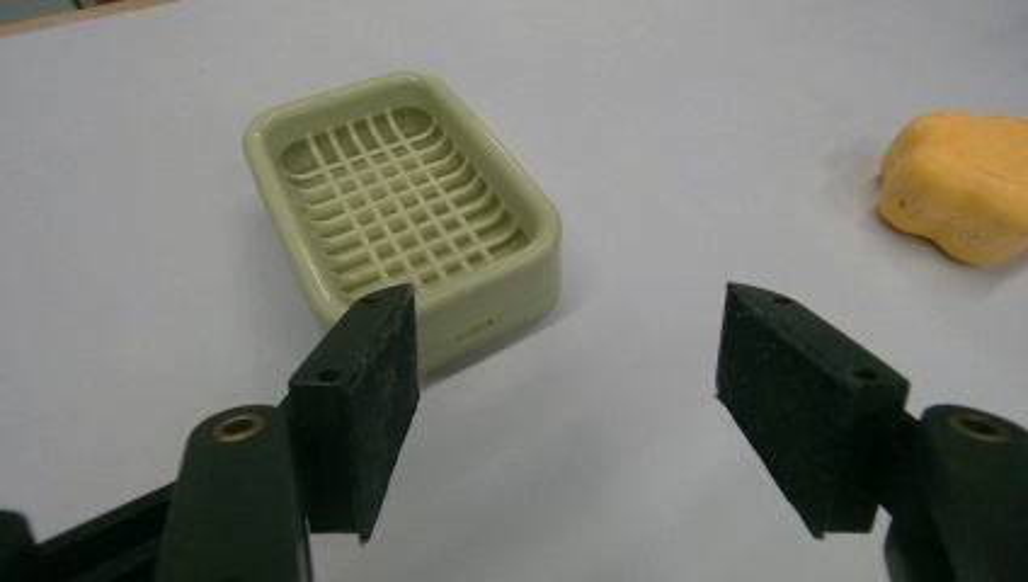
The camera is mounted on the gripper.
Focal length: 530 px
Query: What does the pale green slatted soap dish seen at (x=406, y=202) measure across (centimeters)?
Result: 8.2 cm
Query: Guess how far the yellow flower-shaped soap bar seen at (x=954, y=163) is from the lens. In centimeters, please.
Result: 19.2 cm
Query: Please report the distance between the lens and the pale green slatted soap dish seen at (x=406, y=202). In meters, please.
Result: 0.205 m
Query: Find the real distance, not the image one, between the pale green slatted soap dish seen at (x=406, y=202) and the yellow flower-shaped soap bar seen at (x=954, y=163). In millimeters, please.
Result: 205 mm
